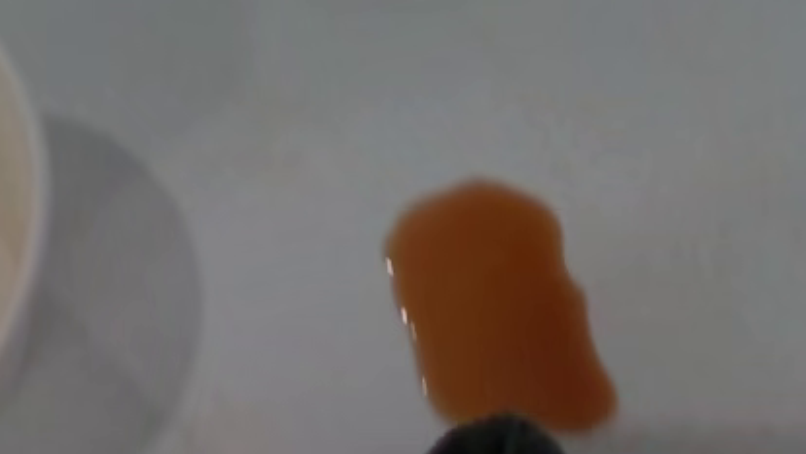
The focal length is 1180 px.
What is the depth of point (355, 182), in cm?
25.4
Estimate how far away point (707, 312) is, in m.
0.251
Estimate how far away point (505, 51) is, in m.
0.269
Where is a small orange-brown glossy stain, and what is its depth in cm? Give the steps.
Pixel: (495, 312)
Edge pixels: (412, 344), (579, 289)
Size in pixels = √((579 - 412)² + (344 - 289)²) = 176 px
Actual size ≈ 3.8 cm
Depth = focal length × actual size / size in pixels = 1180 × 3.8 / 176 = 25.5 cm
